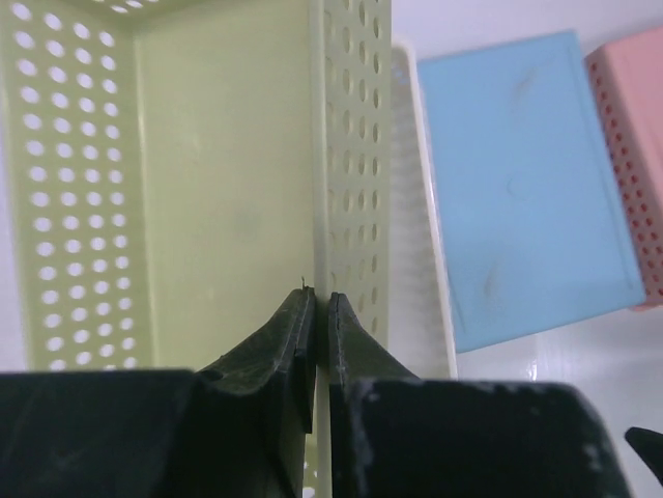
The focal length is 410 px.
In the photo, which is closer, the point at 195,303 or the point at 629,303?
the point at 195,303

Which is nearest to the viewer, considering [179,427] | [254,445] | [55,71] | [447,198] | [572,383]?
[179,427]

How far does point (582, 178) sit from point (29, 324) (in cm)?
44.1

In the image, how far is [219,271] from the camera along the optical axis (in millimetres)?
240

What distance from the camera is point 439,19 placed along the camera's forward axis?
0.471 meters

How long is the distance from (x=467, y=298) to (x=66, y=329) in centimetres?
30.2

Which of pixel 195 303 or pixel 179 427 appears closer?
pixel 179 427

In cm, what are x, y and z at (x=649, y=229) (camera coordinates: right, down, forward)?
(31.2, -2.5, 40.3)

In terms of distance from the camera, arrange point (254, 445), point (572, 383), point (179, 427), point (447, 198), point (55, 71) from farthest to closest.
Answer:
point (572, 383) > point (447, 198) > point (55, 71) > point (254, 445) > point (179, 427)

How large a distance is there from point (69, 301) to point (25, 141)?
9.0cm

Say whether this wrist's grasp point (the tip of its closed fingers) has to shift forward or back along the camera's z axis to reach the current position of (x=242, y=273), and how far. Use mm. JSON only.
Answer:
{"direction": "forward", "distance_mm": 84}

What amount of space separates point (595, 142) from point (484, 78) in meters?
0.121

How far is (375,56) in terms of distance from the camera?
0.179m

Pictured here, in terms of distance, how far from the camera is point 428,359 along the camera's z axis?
0.435 metres

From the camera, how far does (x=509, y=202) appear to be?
1.210 ft

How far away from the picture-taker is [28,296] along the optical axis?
0.216m

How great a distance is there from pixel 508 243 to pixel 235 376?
342 mm

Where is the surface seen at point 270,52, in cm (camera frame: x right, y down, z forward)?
(-3.7, -10.9, 21.7)

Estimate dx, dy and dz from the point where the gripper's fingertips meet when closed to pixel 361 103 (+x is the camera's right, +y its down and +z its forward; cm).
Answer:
(1.4, -7.7, 1.4)

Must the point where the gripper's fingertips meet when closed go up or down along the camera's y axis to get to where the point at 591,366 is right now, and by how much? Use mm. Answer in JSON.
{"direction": "down", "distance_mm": 108}

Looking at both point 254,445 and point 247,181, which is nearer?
point 254,445

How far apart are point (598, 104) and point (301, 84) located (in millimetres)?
355

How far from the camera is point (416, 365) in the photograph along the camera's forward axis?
0.435 metres

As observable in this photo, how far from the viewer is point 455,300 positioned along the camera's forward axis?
0.361 meters

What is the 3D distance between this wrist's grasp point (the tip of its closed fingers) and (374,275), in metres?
0.041

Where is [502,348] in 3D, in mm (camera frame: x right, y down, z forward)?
(180, 102, 442)

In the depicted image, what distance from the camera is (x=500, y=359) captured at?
17.36 inches
